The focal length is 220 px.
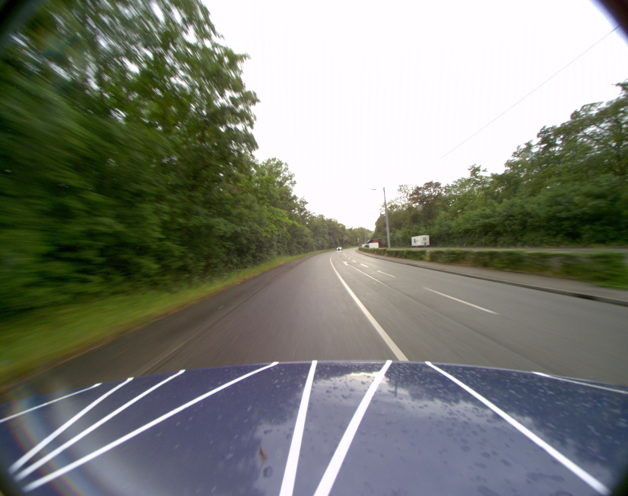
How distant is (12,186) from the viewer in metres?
5.18

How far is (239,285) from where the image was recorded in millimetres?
9867

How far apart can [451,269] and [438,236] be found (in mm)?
42735

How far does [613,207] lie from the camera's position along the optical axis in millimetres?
19208

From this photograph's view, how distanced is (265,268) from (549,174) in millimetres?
52350

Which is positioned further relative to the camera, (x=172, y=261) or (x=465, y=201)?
(x=465, y=201)

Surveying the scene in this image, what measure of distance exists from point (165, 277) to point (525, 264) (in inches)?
588

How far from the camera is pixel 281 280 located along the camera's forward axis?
11.8 metres

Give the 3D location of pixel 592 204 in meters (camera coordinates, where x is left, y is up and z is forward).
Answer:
(-23.70, 3.93, 18.86)

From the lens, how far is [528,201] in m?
26.6

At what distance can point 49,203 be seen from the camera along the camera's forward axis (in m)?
5.36

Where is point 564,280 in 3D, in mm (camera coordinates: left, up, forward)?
(-8513, -1026, 7524)

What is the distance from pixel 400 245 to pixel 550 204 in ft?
158

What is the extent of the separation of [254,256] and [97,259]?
12.7m

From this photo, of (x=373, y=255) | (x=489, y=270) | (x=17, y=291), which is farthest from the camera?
(x=373, y=255)

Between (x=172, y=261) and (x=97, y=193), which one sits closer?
(x=97, y=193)

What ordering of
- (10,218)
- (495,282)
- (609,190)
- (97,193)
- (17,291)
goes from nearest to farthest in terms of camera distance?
(17,291) < (10,218) < (97,193) < (495,282) < (609,190)

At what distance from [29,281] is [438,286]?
11.3 meters

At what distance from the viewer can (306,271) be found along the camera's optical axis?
15.6 metres

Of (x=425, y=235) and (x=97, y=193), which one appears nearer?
(x=97, y=193)

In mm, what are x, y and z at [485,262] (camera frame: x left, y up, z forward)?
(-8624, -631, 11199)

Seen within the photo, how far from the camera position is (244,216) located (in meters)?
14.5

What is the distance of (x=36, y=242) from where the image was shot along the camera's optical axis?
4.82 meters
